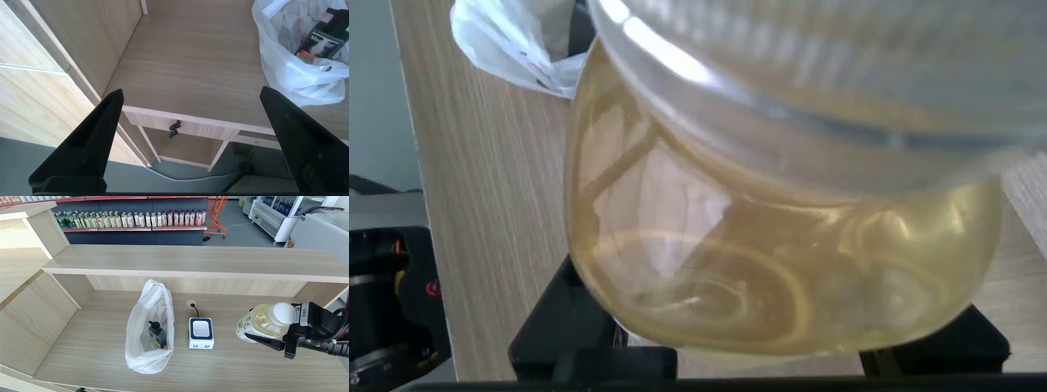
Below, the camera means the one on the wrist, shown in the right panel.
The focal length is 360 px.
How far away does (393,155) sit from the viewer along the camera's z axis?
874mm
